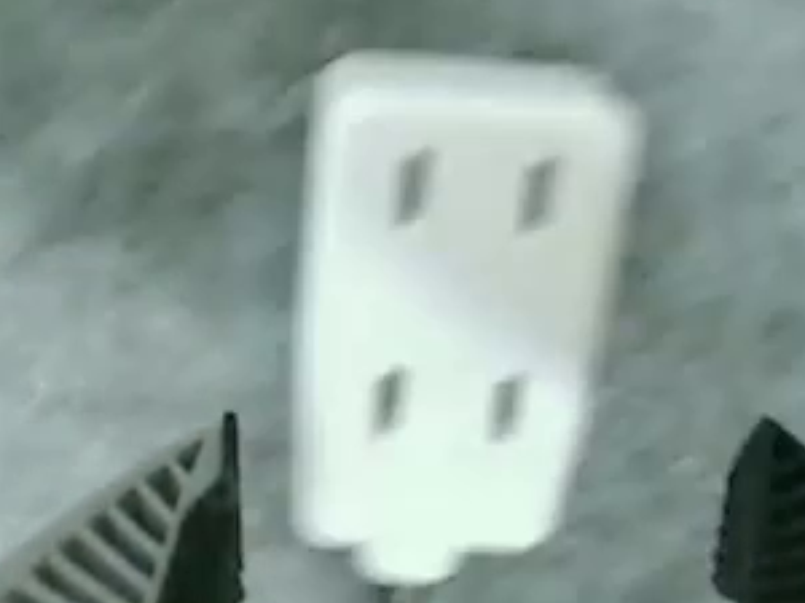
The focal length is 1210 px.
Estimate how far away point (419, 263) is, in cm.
12.2
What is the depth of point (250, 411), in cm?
14.8
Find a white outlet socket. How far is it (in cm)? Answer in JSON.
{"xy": [457, 320], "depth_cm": 12.4}
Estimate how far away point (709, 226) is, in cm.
13.9
